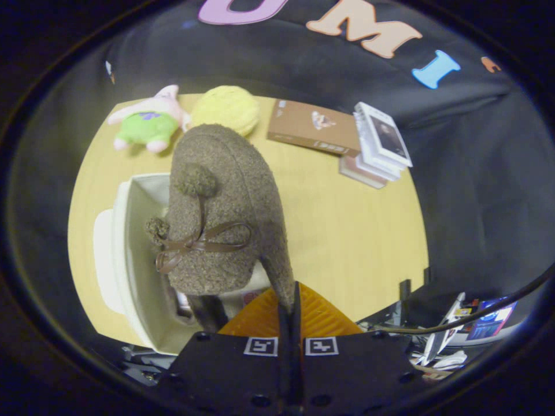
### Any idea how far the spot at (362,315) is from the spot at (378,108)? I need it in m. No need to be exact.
roughly 0.98 m

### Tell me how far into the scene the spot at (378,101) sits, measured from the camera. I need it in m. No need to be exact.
Estimated at 0.66 m.

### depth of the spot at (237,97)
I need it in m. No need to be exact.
0.37 m from the camera.

